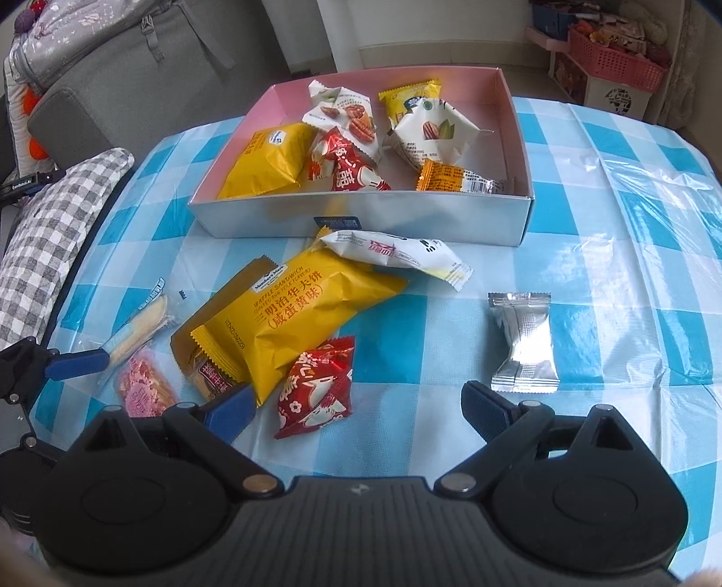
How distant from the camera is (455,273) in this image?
0.172m

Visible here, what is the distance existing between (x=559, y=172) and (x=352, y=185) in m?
0.179

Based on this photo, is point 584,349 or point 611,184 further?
point 611,184

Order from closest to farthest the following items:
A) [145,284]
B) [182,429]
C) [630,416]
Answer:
[182,429] → [630,416] → [145,284]

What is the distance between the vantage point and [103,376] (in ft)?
0.748

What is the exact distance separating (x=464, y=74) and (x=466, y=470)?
0.348 meters

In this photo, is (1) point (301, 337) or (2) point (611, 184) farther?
(2) point (611, 184)

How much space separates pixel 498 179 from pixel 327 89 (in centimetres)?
17.4

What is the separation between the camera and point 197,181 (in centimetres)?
32.6

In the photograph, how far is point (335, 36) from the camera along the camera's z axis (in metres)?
0.642

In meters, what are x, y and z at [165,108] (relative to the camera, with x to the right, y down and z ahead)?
(-0.361, -0.374, 0.471)

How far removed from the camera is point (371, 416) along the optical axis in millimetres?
181

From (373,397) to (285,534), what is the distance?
0.145 m

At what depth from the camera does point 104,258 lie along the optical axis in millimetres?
307

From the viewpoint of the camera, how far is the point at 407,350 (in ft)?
0.637

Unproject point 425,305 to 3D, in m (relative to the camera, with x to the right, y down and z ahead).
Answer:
(0.041, -0.001, 0.204)

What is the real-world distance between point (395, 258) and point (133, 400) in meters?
0.195

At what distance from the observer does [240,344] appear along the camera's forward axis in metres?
0.173

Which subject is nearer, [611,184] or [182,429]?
[182,429]

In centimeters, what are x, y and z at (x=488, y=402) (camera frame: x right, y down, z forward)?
(4.3, 3.2, 10.4)

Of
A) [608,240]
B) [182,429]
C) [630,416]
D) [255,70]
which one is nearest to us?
[182,429]

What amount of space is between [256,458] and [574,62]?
1.202 m

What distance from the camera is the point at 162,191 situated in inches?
13.28
